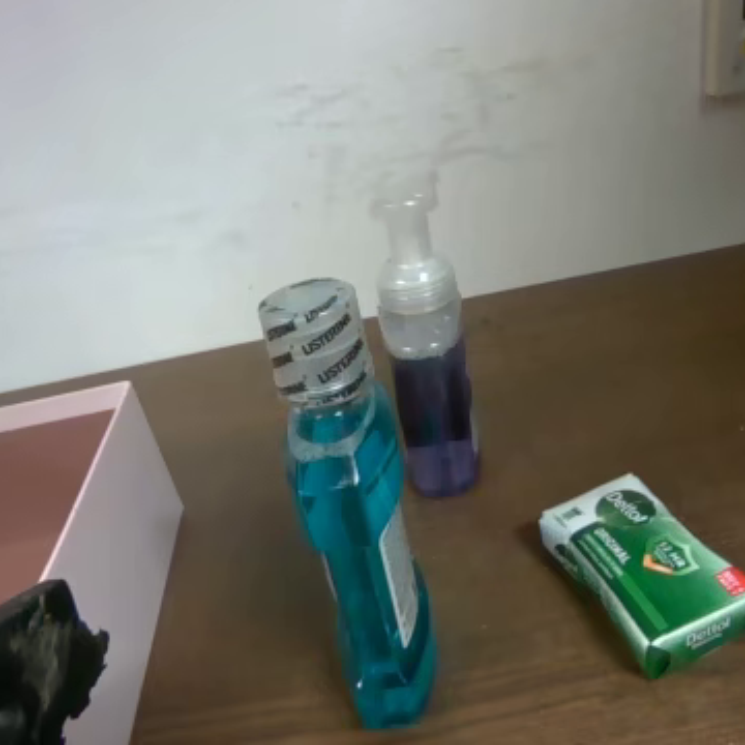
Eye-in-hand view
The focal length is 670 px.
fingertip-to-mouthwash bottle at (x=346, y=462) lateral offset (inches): left by 0.7
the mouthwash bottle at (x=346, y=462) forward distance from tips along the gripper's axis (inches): 4.3
